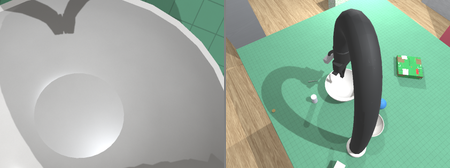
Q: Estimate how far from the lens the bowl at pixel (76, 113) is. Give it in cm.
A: 22.2 centimetres
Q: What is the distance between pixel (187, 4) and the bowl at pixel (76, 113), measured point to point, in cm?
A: 12.5 centimetres
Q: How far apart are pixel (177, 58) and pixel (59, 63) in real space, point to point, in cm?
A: 9.0 centimetres
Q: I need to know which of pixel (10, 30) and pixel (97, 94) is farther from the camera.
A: pixel (97, 94)
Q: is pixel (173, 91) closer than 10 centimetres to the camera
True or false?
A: false
